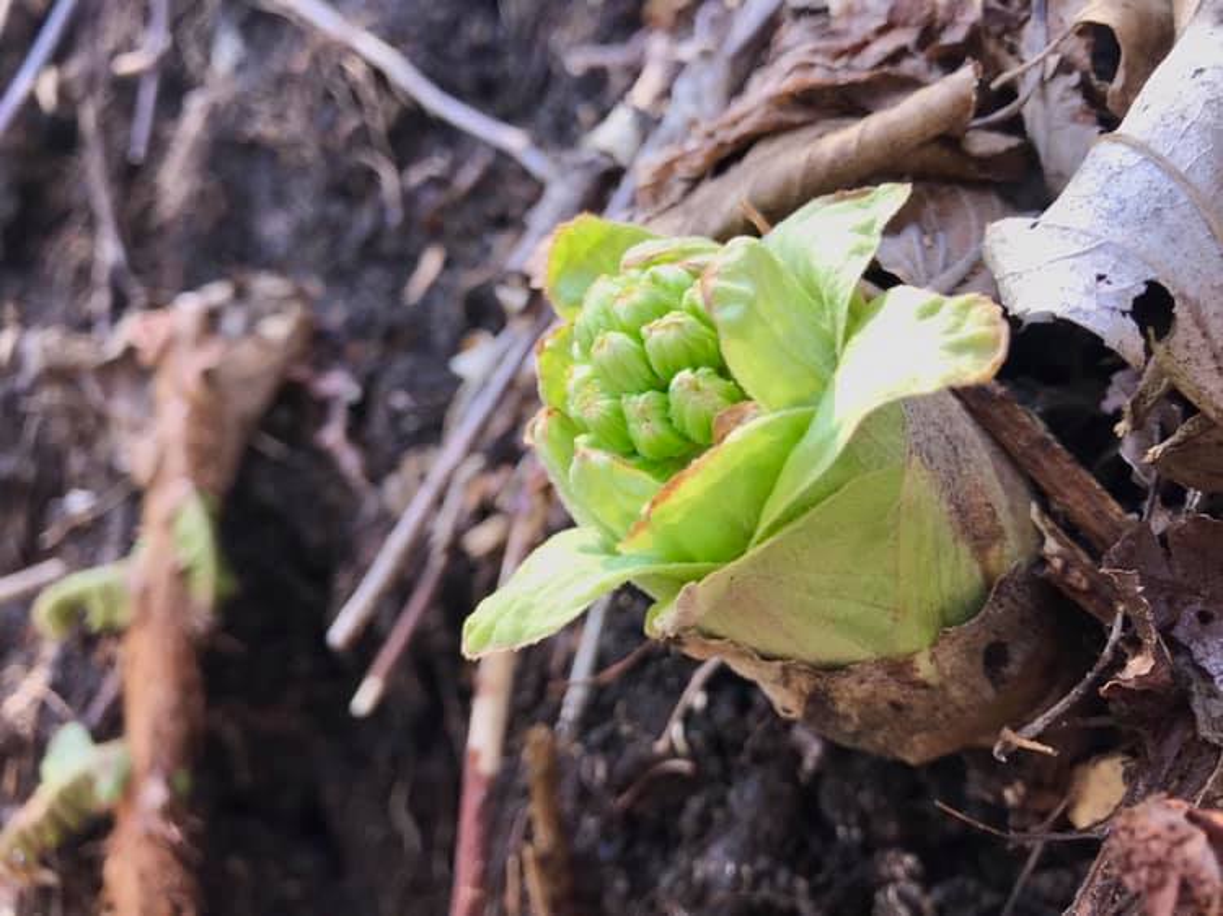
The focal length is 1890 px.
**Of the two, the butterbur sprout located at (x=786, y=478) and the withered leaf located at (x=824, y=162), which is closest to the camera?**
the butterbur sprout

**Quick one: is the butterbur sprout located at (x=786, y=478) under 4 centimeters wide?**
no

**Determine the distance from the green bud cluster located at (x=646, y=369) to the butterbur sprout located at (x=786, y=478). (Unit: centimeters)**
1.7 centimeters

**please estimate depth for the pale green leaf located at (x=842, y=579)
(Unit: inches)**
6.2 inches

